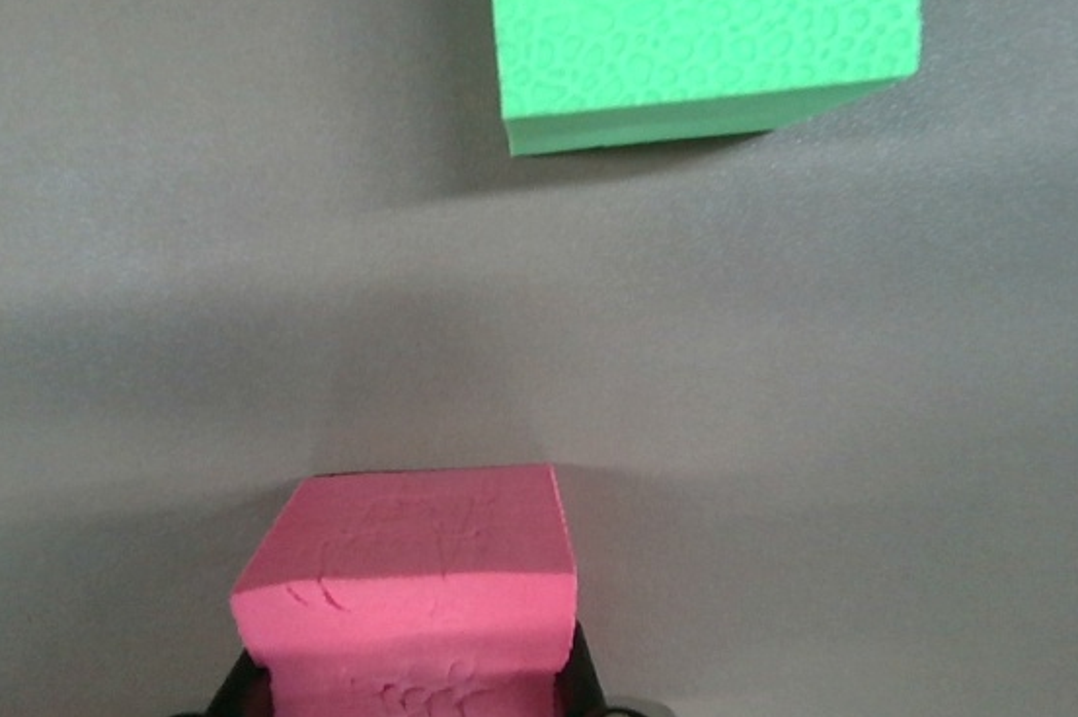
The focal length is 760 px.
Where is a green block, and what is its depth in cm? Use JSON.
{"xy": [652, 26], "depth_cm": 10.9}
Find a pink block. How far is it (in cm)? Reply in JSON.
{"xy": [406, 601], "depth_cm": 12.9}
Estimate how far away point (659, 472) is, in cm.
18.4
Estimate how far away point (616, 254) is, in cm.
17.4
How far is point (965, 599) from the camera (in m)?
0.186
